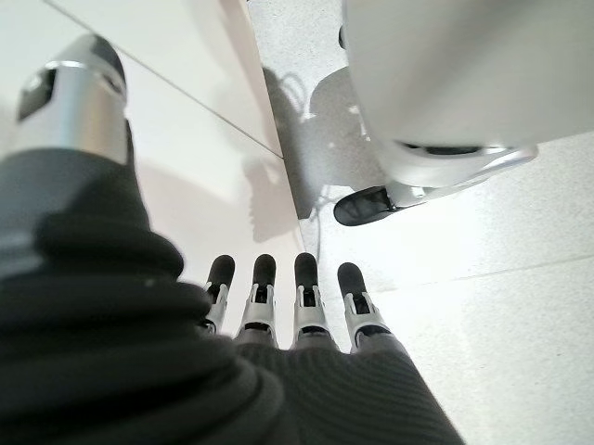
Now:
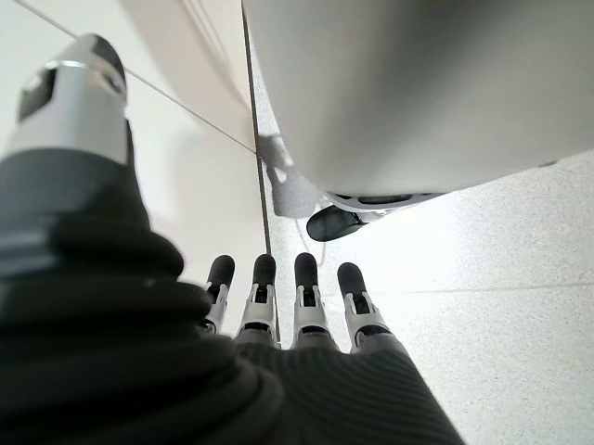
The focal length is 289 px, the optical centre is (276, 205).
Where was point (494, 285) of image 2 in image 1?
[544, 260]
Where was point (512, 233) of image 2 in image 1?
[556, 204]
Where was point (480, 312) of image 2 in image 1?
[533, 290]
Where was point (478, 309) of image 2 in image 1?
[531, 286]
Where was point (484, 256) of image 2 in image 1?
[530, 232]
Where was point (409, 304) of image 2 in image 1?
[458, 290]
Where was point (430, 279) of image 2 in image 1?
[476, 262]
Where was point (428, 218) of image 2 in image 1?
[466, 200]
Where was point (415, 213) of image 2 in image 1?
[451, 197]
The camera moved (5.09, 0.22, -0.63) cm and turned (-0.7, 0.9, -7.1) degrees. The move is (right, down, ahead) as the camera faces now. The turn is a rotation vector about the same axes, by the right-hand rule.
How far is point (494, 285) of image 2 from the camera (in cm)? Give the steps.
Match in image 1: (544, 260)
Lens distortion: too large to triangulate
Depth ≈ 52.7 cm
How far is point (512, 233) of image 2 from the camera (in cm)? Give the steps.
Match in image 1: (556, 204)
Lens distortion: too large to triangulate
Depth ≈ 52.6 cm
